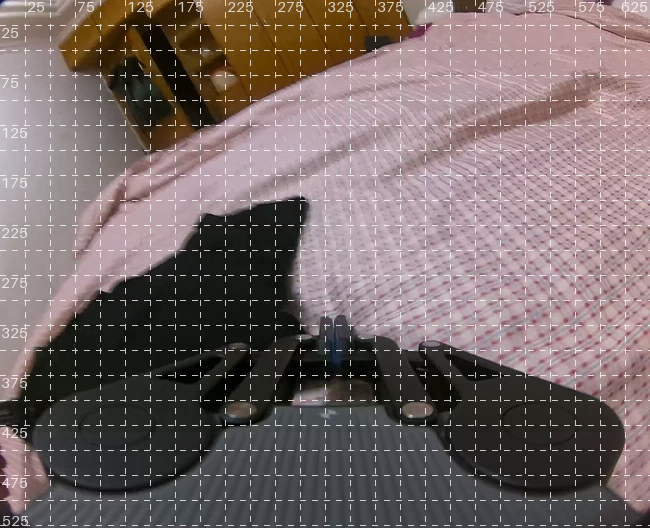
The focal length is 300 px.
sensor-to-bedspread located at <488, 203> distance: 176 millimeters
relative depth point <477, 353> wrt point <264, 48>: -2041 millimeters
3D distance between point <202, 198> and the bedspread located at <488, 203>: 448 millimeters
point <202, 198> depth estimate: 475 millimeters
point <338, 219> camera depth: 240 millimeters
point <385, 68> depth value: 763 millimeters
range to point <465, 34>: 733 millimeters
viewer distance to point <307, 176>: 336 millimeters
